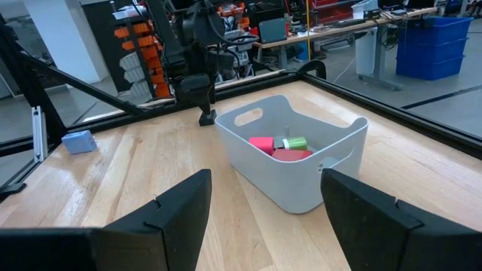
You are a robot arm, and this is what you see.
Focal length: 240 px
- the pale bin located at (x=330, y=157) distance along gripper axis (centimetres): 14.8
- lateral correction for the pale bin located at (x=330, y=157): right
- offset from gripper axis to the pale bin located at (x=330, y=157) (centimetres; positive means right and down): [8.7, 5.9]
